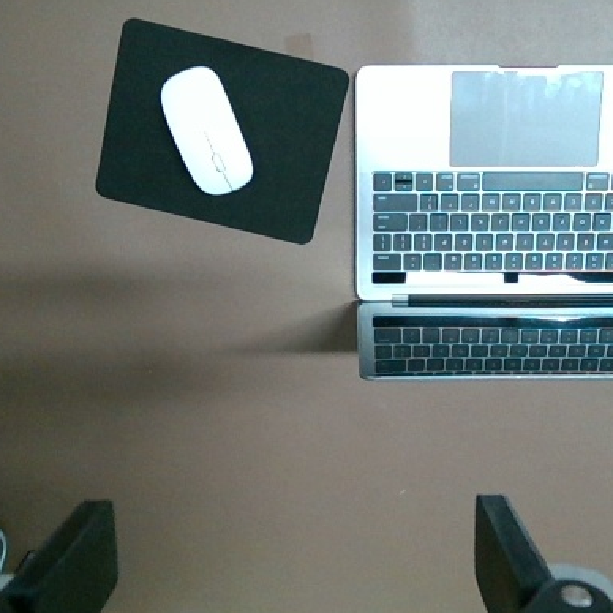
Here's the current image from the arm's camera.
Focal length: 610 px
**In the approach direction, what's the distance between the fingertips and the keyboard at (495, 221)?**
40.4 cm along the approach axis.

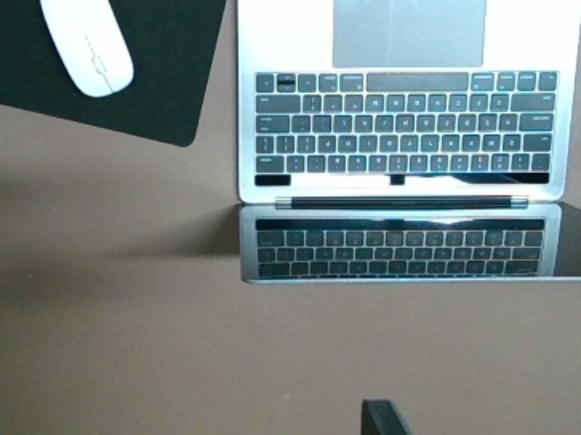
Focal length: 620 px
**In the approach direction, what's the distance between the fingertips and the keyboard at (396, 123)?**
40.4 cm along the approach axis.

